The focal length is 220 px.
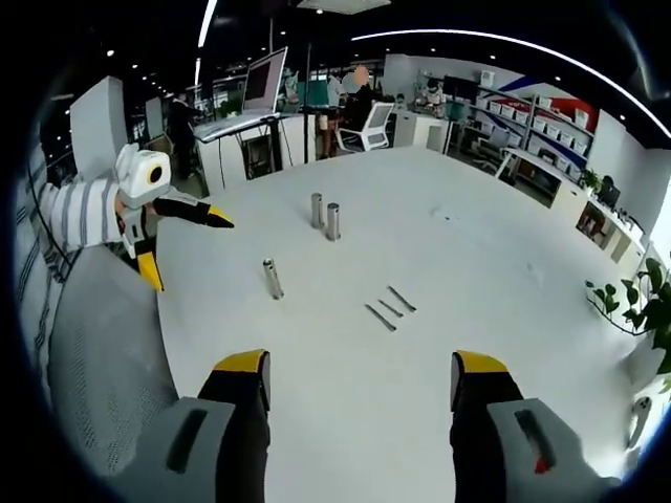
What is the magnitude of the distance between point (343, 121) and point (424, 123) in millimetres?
1632

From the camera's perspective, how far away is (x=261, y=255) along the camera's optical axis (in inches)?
13.91

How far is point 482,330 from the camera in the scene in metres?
0.256

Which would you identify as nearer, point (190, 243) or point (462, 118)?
point (190, 243)

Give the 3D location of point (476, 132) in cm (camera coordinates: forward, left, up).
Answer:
(370.1, -277.1, 271.8)

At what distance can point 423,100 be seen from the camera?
3425 mm

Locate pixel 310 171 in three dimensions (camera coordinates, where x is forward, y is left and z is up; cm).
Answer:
(64.0, 11.7, 26.4)

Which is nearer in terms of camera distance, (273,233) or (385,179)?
(273,233)

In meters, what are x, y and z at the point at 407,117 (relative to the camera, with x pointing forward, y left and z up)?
(2.819, -0.882, 2.118)

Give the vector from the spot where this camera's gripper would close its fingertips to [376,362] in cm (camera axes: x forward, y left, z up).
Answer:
(10.4, -2.7, -5.6)

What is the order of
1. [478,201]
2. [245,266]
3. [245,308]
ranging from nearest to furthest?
[245,308] < [245,266] < [478,201]

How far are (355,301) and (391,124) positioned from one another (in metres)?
3.606

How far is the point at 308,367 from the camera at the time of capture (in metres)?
0.221

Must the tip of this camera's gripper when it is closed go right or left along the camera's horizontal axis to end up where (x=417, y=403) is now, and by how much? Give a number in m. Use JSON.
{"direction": "right", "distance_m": 0.069}

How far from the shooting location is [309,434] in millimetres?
164

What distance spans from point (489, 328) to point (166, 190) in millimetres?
502

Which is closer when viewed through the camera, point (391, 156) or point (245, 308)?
point (245, 308)

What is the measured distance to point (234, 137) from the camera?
151.7 cm

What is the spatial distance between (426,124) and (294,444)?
374.6cm

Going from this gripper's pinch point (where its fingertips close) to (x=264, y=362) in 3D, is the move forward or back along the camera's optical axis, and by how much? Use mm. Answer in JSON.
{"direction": "back", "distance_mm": 37}

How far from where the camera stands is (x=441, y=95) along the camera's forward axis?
3049 millimetres

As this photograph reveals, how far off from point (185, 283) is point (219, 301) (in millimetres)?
90

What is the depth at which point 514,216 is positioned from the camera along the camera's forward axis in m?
0.523

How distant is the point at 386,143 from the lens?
2.150 meters

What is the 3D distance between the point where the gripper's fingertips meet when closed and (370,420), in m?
0.116

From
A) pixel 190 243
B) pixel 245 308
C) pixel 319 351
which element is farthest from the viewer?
pixel 190 243

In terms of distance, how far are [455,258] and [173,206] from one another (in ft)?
1.532
